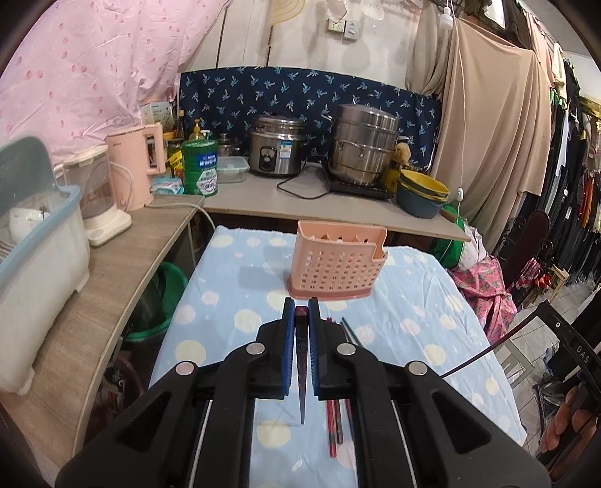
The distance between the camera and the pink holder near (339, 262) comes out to 16 inches.
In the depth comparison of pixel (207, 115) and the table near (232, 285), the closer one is the table near (232, 285).
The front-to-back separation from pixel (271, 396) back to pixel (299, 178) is 38 inches.
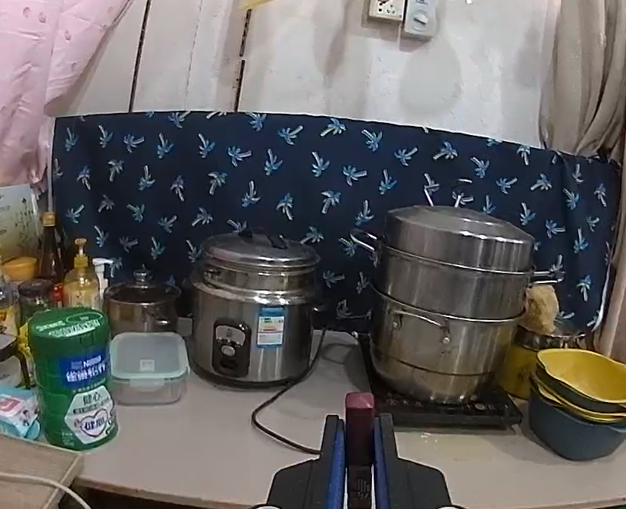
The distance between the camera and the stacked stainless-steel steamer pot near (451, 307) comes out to 29 inches.
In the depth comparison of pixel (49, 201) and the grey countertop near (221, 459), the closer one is the grey countertop near (221, 459).
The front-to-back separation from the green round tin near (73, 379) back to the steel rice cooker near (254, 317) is 10 inches.
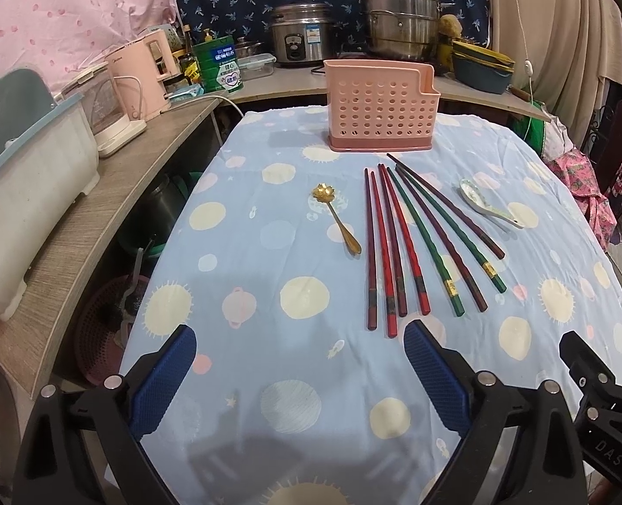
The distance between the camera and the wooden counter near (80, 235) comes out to 11 inches.
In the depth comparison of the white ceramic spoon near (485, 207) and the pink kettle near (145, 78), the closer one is the white ceramic spoon.
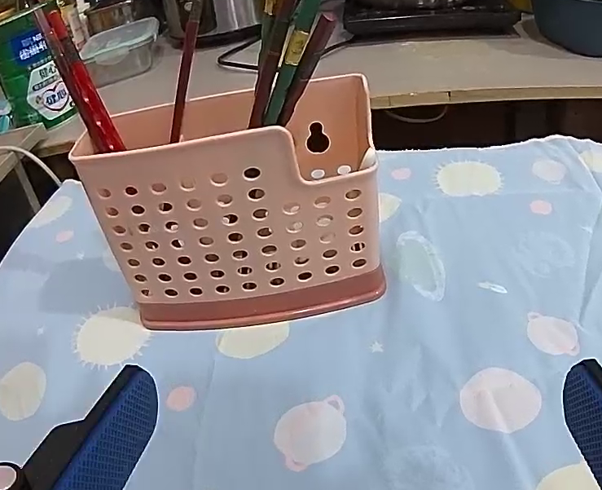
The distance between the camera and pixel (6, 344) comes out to 14 inches.
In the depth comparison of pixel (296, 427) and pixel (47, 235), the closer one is pixel (296, 427).
